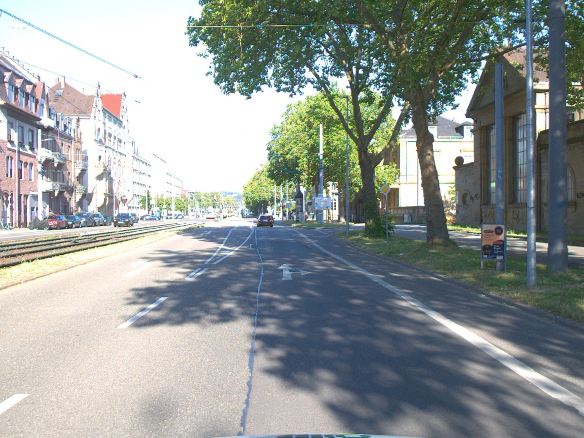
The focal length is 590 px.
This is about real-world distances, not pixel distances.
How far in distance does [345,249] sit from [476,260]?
12.0m

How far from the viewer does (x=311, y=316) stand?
9189 mm

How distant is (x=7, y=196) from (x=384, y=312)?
59.1 m

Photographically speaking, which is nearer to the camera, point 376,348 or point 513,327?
point 376,348

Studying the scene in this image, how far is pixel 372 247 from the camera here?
93.1 ft

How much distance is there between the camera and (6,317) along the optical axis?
858 centimetres

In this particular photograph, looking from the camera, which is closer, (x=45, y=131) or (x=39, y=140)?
(x=39, y=140)

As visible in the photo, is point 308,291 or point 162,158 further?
point 162,158

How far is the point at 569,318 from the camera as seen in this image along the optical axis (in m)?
9.17

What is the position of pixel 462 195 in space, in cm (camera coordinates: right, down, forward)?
(1313, -172, 4543)

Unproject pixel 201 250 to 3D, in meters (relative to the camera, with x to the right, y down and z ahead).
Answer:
(-3.84, 1.27, 25.02)

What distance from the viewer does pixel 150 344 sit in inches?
278

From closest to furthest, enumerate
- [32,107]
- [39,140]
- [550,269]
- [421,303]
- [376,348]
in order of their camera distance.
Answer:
[376,348]
[421,303]
[550,269]
[39,140]
[32,107]

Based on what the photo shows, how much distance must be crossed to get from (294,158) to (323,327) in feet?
195

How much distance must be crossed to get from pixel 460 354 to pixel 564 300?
4648 millimetres

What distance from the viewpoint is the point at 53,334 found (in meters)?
7.52

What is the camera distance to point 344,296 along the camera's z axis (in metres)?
11.5

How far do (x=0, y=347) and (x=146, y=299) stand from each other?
3994mm

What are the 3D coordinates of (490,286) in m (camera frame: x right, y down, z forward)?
(4.35, 1.41, 12.93)

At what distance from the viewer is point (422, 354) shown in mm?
6758

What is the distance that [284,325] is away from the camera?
27.5 feet

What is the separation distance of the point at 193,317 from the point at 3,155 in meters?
57.0

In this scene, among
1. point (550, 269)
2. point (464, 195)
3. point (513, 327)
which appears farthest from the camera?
point (464, 195)
